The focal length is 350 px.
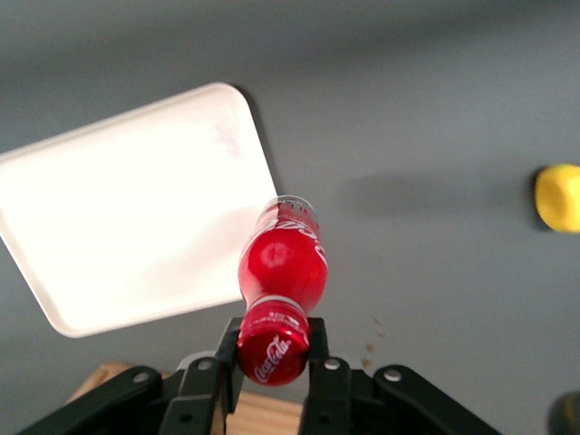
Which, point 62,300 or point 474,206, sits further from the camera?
point 62,300

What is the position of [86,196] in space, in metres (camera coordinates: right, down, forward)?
(-0.268, -0.028, 0.448)

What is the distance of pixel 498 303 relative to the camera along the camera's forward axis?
467 millimetres

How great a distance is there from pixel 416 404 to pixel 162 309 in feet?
1.534

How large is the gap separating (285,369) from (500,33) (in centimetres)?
41.6

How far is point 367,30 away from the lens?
0.375 meters

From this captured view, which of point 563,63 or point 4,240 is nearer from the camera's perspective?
point 563,63

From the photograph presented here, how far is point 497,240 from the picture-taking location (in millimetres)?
440

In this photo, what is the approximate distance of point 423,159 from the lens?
1.359 feet

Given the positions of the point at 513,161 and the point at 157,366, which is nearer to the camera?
the point at 513,161

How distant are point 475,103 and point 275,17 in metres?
0.242

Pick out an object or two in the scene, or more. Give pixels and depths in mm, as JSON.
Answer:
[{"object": "bottle", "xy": [282, 273], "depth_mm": 167}]

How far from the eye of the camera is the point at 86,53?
0.396 meters

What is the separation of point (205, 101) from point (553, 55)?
1.268 feet

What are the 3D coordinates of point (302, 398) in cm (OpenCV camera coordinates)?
(1.2, 27.5, 53.0)

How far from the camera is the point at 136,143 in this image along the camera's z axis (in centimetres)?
42.5

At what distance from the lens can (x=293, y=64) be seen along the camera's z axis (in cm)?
38.9

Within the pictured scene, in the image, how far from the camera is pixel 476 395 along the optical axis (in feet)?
1.687
